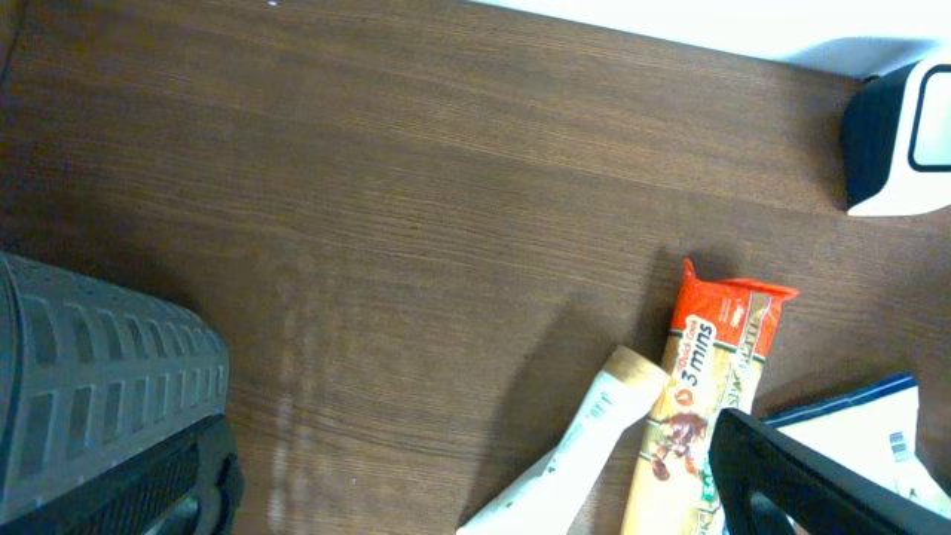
How much should the end effector move right or left, up or down, and forward or back to get to the tube at (537, 506)?
A) left: 4.7 centimeters, up: 26.2 centimeters, forward: 18.7 centimeters
B) right: 4.7 centimeters, up: 26.2 centimeters, forward: 18.7 centimeters
C) right: 4.7 centimeters, down: 26.2 centimeters, forward: 18.7 centimeters
D) left: 4.7 centimeters, down: 26.2 centimeters, forward: 18.7 centimeters
C
